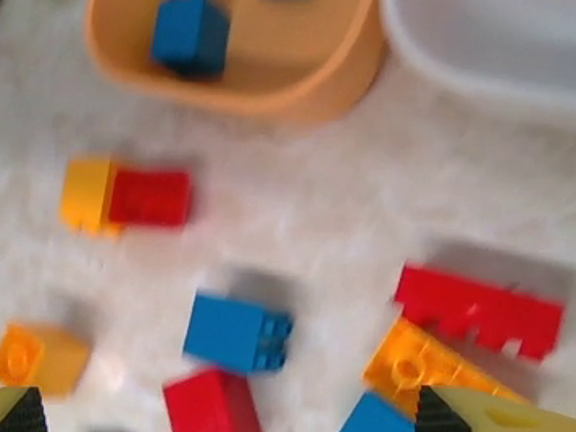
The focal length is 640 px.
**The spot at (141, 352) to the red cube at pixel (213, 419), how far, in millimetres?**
77 mm

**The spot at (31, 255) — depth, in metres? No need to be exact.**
0.40 m

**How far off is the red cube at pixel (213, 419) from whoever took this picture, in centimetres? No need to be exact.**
30 cm

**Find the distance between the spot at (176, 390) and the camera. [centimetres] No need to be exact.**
31 cm

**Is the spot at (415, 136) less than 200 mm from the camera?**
no

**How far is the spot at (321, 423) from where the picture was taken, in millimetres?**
309 mm

